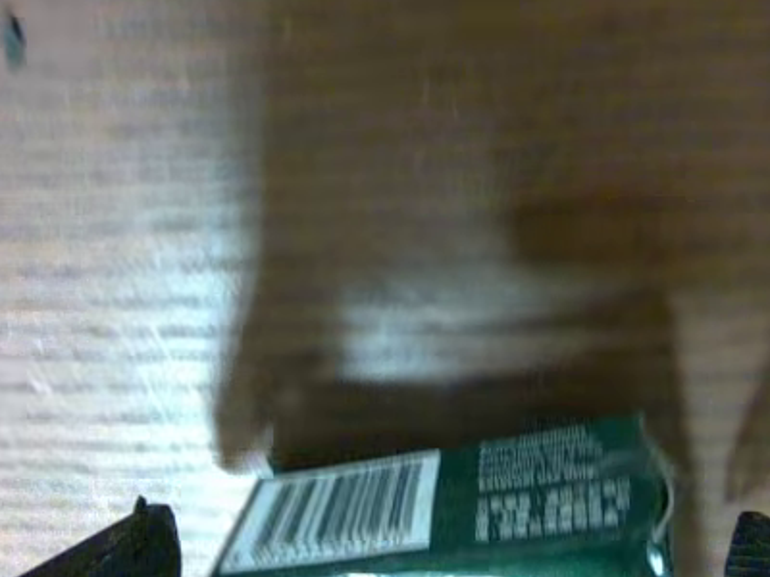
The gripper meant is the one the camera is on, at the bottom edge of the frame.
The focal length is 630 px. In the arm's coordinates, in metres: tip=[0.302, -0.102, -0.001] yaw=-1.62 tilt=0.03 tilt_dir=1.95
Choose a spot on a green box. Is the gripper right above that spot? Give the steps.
Green box: pixel (459, 516)
Where the gripper would land: (451, 558)
Offset right in the image ≈ 0.001 m
Offset up in the image ≈ 0.016 m
Image right, in the arm's axes = (cos(yaw), sin(yaw)) = (cos(-1.62), sin(-1.62)) = (-0.049, -0.999)
Image up, in the arm's axes = (-sin(yaw), cos(yaw)) = (0.999, -0.049)
Move = offset right × image right + offset up × image up = 0.001 × (-0.049, -0.999) + 0.016 × (0.999, -0.049) = (0.016, -0.002) m
New position = tip + move = (0.302, -0.102) + (0.016, -0.002) = (0.318, -0.104) m
Length of the move = √(0.016² + (-0.002)²) = 0.016 m
Lined up (within 0.02 m)? 0.016 < 0.02, so yes
